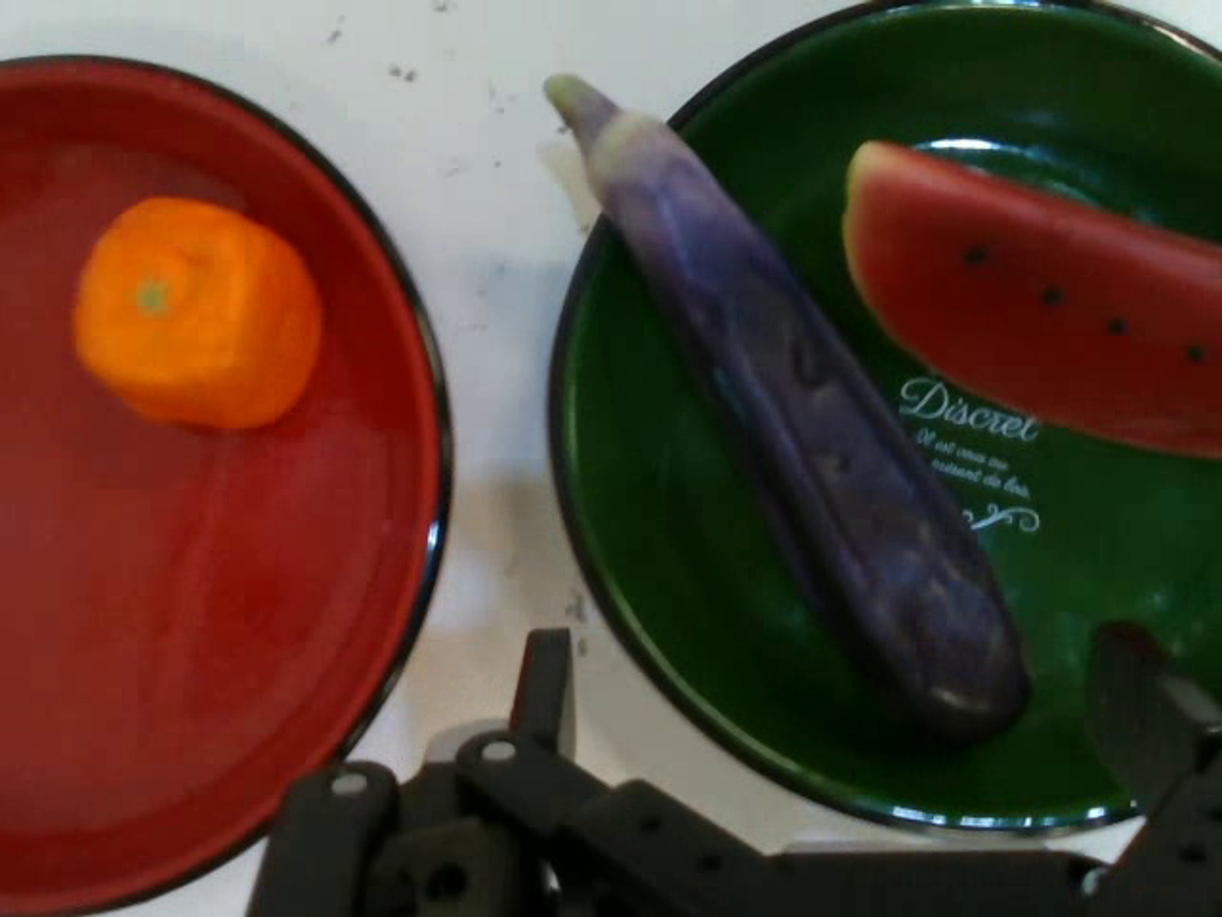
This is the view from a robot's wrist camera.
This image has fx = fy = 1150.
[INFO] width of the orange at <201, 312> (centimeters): 6.7
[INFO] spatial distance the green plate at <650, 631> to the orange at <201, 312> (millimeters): 148
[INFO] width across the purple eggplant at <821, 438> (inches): 1.5
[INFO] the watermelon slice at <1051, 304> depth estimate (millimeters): 280
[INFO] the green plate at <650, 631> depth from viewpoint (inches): 12.3
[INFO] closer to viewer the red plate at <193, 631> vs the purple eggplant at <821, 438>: purple eggplant
